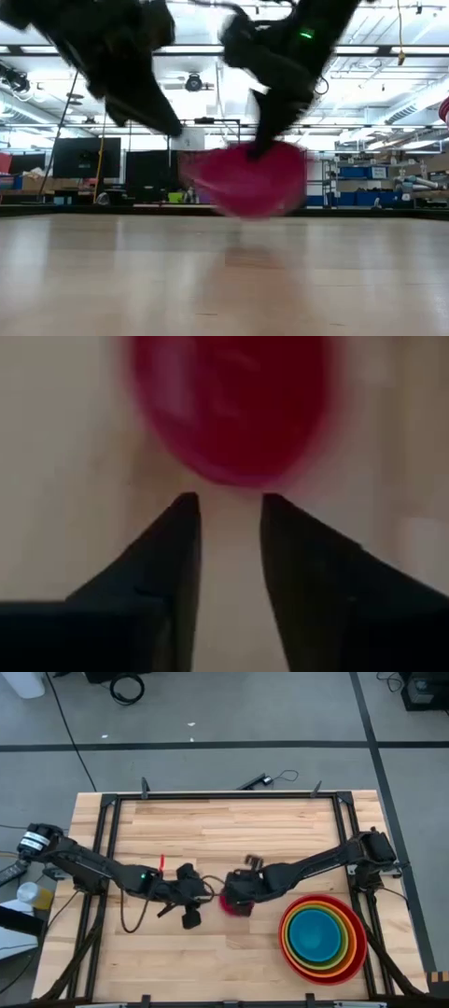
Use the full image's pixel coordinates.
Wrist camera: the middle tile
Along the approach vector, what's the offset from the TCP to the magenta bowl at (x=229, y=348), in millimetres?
82 millimetres.
